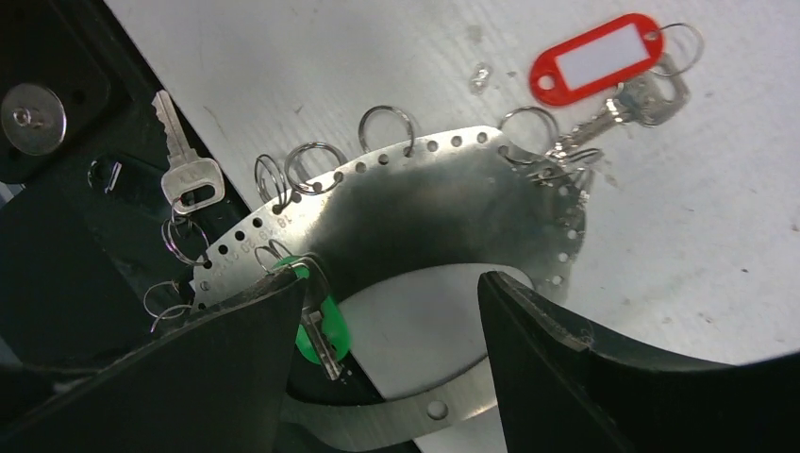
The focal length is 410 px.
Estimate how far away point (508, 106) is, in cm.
15.9
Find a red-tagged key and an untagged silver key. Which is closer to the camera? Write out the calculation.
Red-tagged key: at (607, 56), depth ≈ 15.1 cm
Untagged silver key: at (192, 174), depth ≈ 17.4 cm
Depths: 15.1 < 17.4
Closer to the camera: red-tagged key
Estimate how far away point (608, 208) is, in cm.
16.0
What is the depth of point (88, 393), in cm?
4.8
